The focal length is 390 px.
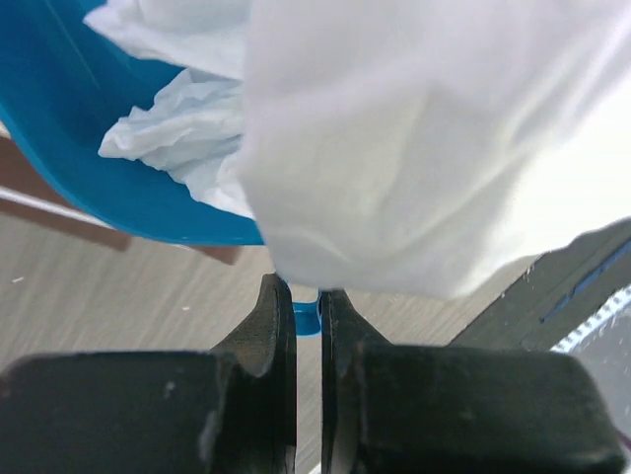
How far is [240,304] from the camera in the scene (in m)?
0.278

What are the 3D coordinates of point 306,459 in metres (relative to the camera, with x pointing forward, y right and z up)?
(0.401, -0.011, -0.230)

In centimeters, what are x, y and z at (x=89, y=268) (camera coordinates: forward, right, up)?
(24.0, -14.2, -1.8)

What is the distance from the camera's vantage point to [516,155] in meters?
0.079

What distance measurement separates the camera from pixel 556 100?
0.076 m

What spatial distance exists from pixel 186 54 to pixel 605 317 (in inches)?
16.53

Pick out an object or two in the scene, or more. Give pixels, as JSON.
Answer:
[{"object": "blue dustpan", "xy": [49, 110]}]

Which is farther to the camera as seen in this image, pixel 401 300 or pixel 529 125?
pixel 401 300

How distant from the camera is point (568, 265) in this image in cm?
31.7

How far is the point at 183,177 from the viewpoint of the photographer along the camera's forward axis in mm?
109

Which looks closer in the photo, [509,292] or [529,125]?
[529,125]

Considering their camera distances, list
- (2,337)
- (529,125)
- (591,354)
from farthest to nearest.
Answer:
(591,354), (2,337), (529,125)

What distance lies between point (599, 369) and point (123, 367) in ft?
1.652

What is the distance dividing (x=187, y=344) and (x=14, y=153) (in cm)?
16.4

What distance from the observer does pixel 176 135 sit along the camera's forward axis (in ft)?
0.340

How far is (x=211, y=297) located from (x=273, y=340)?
197 mm

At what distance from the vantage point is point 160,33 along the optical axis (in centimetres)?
9.7

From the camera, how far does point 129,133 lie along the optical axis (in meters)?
0.102
